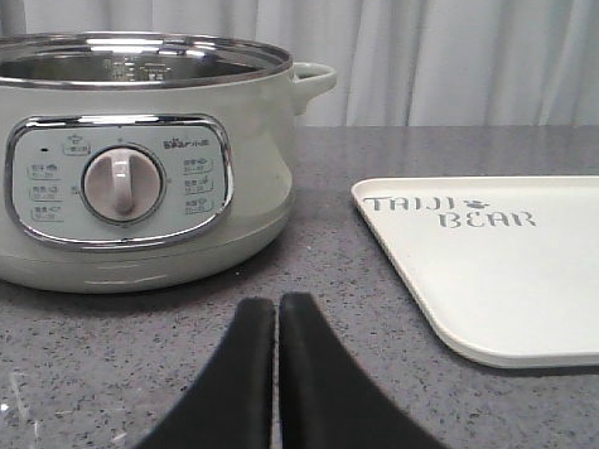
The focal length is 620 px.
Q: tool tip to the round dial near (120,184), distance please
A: approx. 21.4 cm
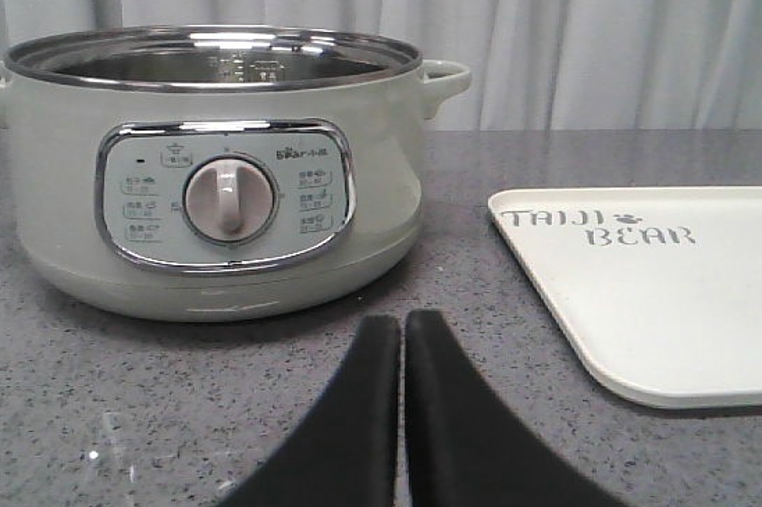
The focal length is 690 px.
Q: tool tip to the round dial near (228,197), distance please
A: approx. 20.4 cm
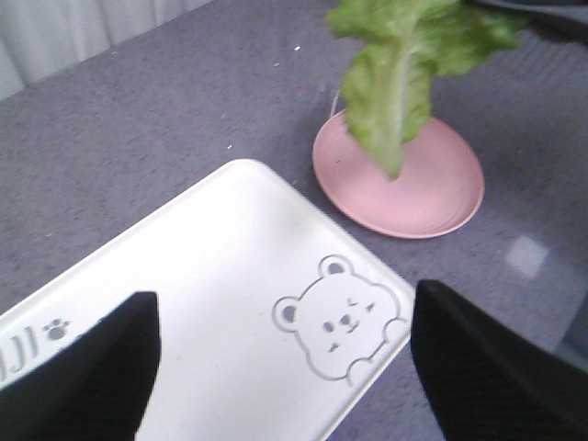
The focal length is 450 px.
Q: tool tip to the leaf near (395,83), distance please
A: approx. 23.2 cm
